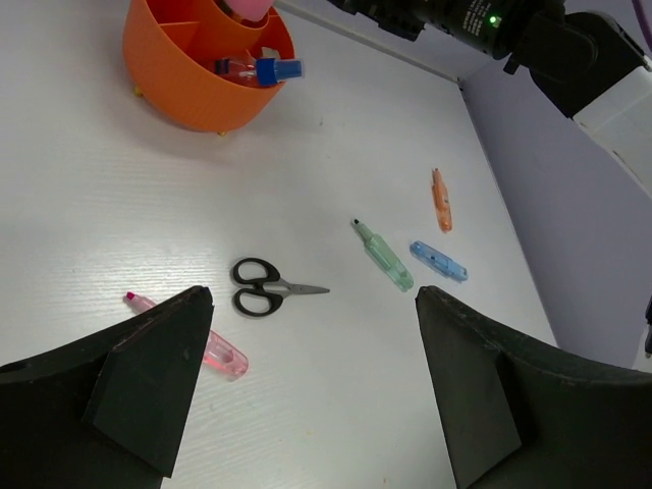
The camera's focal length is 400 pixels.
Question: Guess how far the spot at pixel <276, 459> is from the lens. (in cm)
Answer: Approximately 34.3 centimeters.

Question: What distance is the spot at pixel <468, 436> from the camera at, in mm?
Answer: 97 millimeters.

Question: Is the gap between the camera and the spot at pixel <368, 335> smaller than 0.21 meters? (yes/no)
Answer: no

